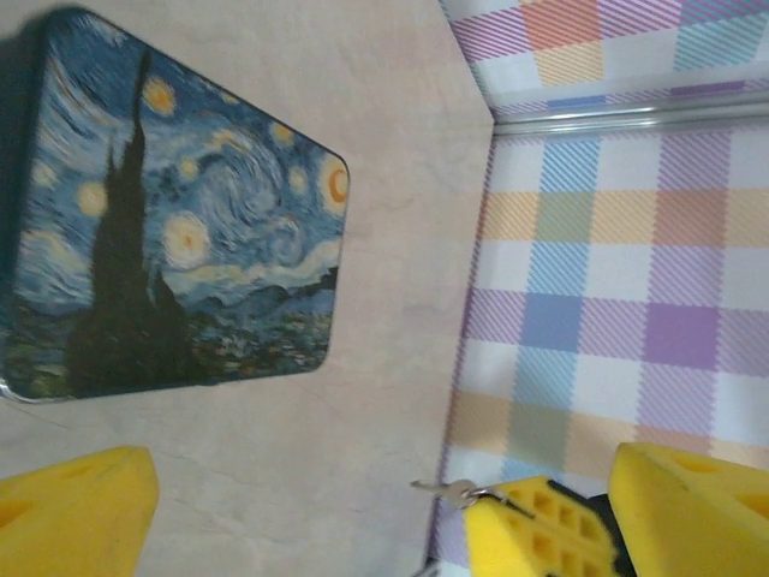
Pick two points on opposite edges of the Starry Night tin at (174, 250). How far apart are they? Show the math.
Actual size ≈ 12.8 cm
Edge pixels: (174, 60), (174, 386)
Size in the image = 386 − 60 = 326 px
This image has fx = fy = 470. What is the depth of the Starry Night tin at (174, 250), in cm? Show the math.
Distance = focal length × actual size ÷ size in the image = 470 × 12.8 ÷ 326 = 18.5 cm
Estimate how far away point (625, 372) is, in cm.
68.2
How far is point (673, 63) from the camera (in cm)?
63.6
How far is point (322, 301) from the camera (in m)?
0.278
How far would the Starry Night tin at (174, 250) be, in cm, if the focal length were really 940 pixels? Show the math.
Distance = focal length × actual size ÷ size in the image = 940 × 12.8 ÷ 326 = 36.9 cm
